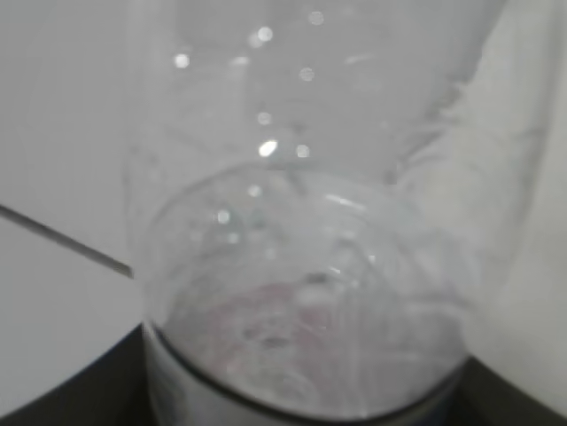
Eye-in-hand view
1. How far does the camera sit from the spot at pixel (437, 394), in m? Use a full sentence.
The spot at pixel (437, 394) sits 0.084 m from the camera.
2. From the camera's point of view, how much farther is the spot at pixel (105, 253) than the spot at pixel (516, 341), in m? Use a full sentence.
With the spot at pixel (516, 341) set to zero depth, the spot at pixel (105, 253) sits at 0.081 m.
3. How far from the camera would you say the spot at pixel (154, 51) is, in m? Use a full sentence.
The spot at pixel (154, 51) sits 0.324 m from the camera.
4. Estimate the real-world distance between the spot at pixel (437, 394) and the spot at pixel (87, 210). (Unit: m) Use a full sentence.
As the crow flies, the spot at pixel (437, 394) to the spot at pixel (87, 210) is 0.281 m.
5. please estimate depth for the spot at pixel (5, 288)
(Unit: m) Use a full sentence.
In this image, the depth of the spot at pixel (5, 288) is roughly 0.301 m.
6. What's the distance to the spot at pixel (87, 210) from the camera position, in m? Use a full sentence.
Relative to the camera, the spot at pixel (87, 210) sits at a depth of 0.308 m.
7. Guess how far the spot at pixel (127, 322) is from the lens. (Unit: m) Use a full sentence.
The range from the camera to the spot at pixel (127, 322) is 0.333 m.
